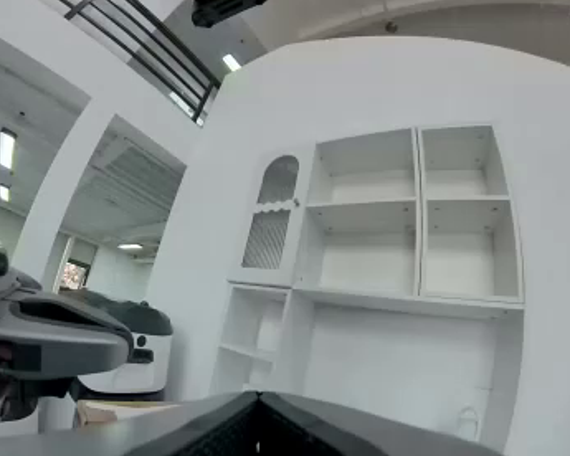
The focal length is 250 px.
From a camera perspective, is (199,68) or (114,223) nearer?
(199,68)

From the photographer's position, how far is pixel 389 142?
3.254 ft

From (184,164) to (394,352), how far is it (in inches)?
85.86

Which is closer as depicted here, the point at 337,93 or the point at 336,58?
the point at 337,93

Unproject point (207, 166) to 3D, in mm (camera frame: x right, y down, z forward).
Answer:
(-625, -521, 2005)

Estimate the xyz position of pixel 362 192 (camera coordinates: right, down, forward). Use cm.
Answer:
(35.9, -17.0, 116.0)

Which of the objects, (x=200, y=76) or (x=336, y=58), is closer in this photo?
(x=336, y=58)

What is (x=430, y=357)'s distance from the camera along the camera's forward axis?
74.3 centimetres

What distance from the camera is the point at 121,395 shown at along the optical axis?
0.816m

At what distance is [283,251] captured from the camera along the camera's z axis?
904 millimetres

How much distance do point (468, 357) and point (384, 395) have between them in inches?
12.89

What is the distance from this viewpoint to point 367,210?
896 millimetres

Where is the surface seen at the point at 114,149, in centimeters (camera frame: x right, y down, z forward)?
(-166.7, -85.3, 219.6)

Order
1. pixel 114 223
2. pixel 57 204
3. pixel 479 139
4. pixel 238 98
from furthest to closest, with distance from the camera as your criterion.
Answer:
1. pixel 114 223
2. pixel 238 98
3. pixel 57 204
4. pixel 479 139

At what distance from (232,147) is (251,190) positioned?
0.949 meters

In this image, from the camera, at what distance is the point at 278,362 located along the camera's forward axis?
73.8 centimetres

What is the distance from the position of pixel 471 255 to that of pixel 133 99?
238.8cm

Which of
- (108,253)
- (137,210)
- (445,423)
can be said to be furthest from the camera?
(108,253)

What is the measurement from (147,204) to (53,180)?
200.7cm

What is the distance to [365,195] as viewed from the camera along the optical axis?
3.761 feet

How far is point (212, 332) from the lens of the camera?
1.236m

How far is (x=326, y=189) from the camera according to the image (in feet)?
3.819

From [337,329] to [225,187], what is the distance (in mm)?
1225
